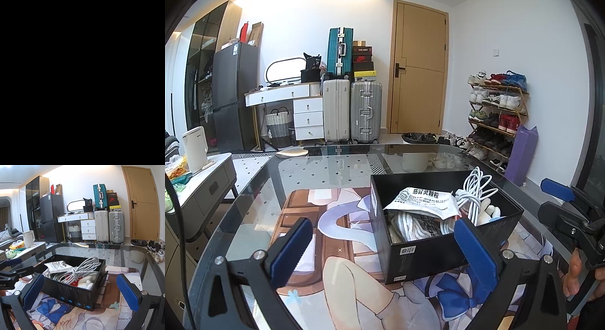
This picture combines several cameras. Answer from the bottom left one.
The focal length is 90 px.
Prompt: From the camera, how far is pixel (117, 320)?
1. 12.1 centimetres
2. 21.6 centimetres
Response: 1. 12.1 centimetres

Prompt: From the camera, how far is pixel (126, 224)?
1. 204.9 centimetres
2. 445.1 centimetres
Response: 1. 204.9 centimetres

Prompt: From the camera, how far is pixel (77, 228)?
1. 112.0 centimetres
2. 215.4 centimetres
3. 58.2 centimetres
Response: 2. 215.4 centimetres

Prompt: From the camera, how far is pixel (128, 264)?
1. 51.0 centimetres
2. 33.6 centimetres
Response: 2. 33.6 centimetres

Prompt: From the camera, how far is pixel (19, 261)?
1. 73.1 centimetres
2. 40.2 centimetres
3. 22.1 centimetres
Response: 3. 22.1 centimetres

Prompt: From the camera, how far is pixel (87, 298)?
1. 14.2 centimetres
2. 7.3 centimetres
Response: 1. 14.2 centimetres

